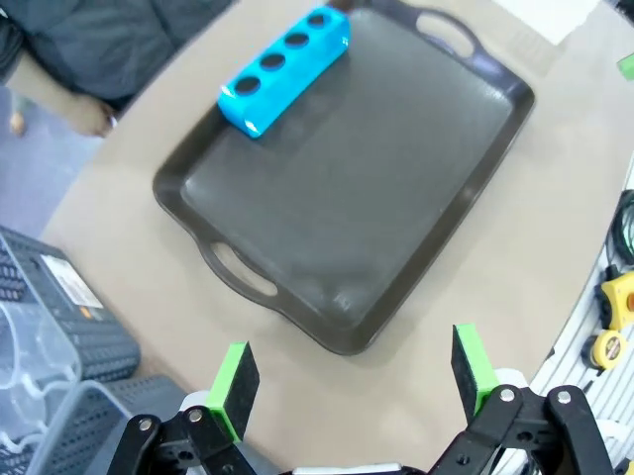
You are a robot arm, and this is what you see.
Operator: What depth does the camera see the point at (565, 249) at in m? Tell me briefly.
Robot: Its depth is about 0.359 m.
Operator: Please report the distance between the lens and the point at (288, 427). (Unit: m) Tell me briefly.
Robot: Roughly 0.345 m.
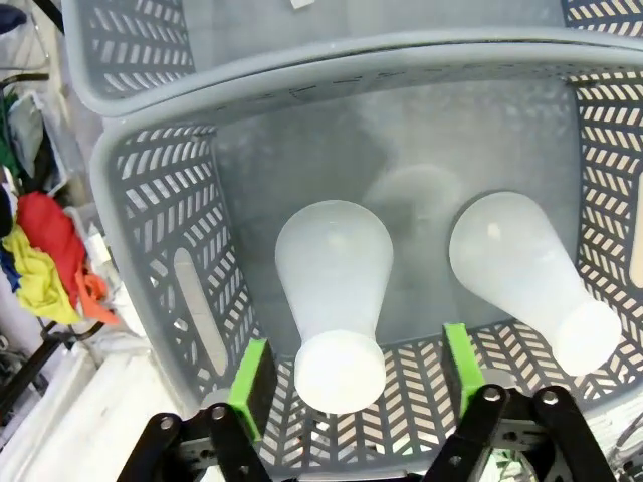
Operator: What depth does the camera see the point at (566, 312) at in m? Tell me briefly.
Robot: Its depth is about 0.148 m.
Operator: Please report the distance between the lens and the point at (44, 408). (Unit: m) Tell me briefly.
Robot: Roughly 1.090 m.
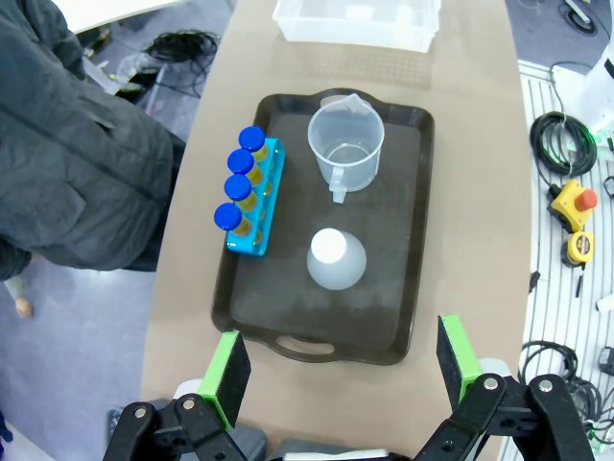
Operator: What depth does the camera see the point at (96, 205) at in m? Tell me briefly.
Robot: Its depth is about 0.537 m.
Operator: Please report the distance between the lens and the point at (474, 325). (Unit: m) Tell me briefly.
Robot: Roughly 0.463 m.
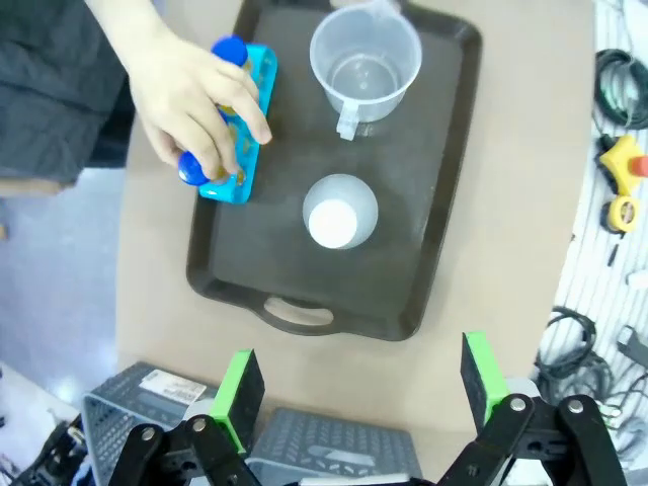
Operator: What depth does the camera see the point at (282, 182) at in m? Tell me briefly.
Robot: Its depth is about 0.422 m.
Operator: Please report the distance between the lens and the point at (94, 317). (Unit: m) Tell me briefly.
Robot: Roughly 1.516 m.
